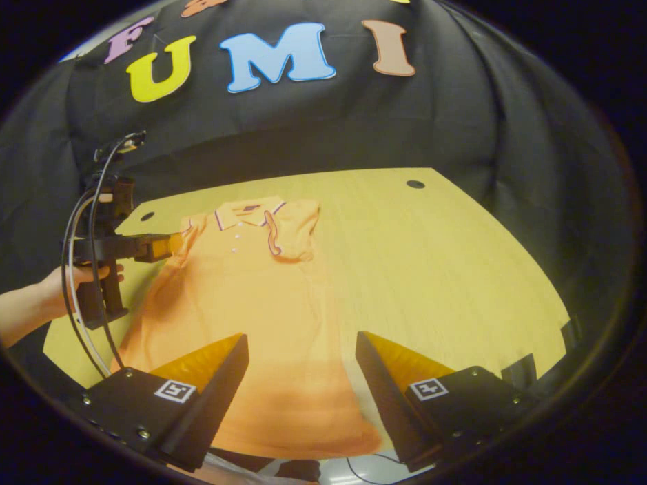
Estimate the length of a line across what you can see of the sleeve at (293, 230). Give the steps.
Actual size ≈ 8.2 cm
Opposite edges: (270, 230), (313, 230)
Size in the image = 313 - 270 = 43 px
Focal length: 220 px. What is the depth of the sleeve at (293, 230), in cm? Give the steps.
Depth = focal length * actual size / size in the image = 220 * 8.2 / 43 = 42.0 cm
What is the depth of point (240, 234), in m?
0.44
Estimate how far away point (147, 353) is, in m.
0.22
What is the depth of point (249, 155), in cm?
63.9
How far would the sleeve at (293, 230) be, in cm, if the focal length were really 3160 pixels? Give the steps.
Depth = focal length * actual size / size in the image = 3160 * 8.2 / 43 = 602.6 cm
